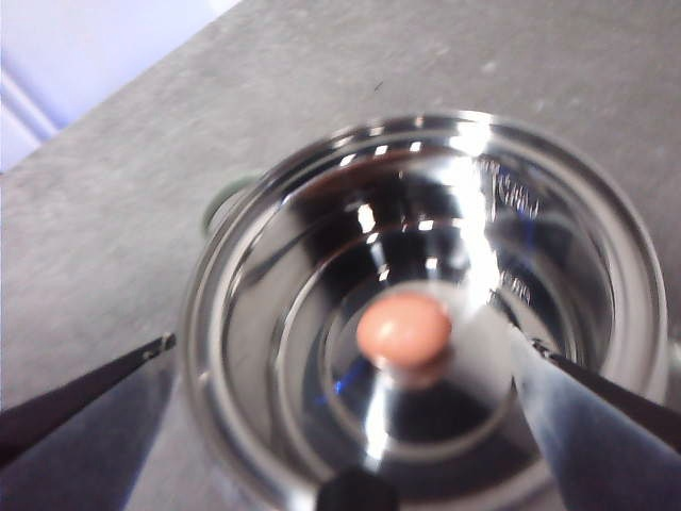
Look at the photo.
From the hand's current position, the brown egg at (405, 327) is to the right.
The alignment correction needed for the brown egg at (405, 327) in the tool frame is 0.032 m right and 0.064 m down.
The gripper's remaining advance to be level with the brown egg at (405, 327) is 0.121 m.
